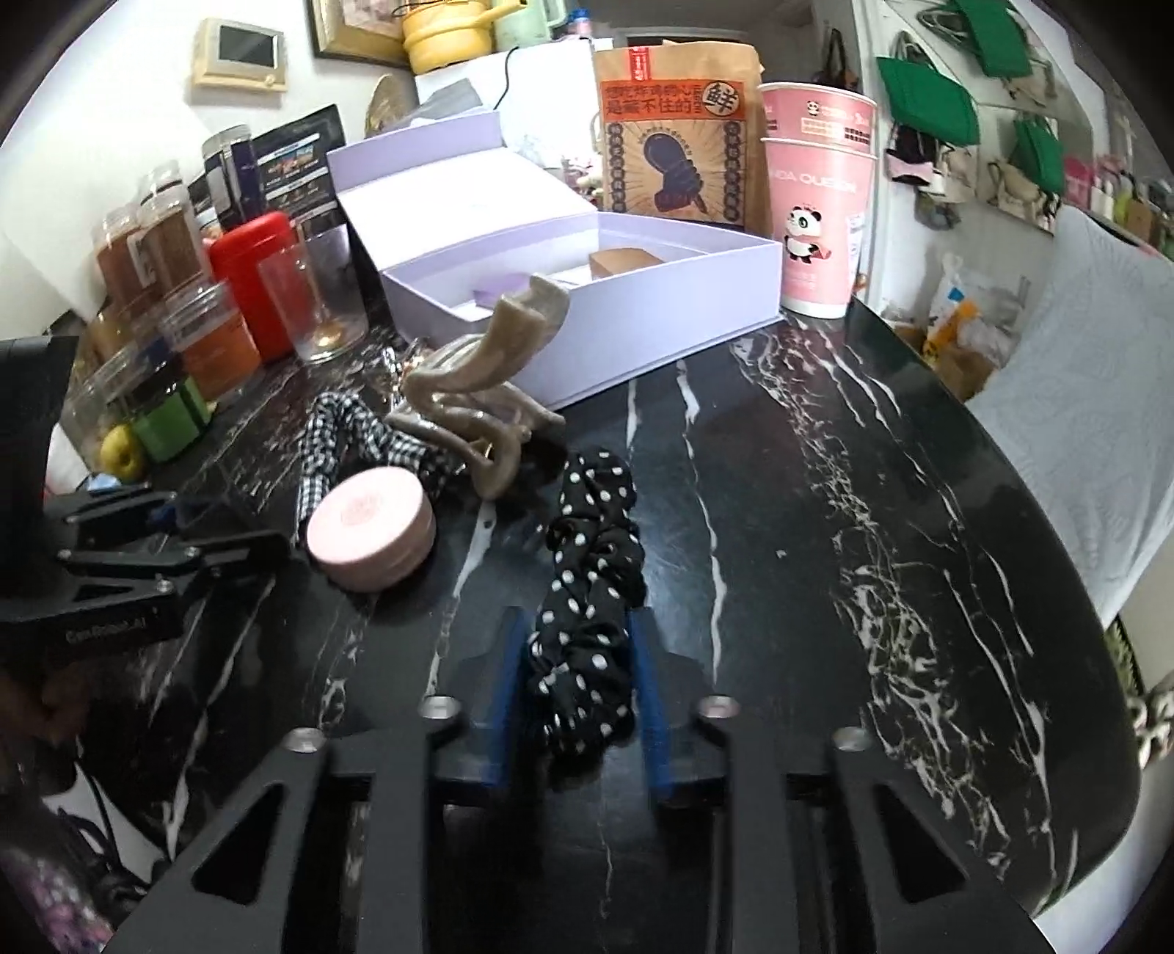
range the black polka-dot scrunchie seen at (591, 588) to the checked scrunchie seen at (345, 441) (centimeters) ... 15
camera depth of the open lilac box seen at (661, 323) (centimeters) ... 23
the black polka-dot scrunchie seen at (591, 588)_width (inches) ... 1
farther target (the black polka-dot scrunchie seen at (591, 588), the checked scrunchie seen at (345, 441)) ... checked scrunchie
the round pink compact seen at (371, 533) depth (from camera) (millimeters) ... 144
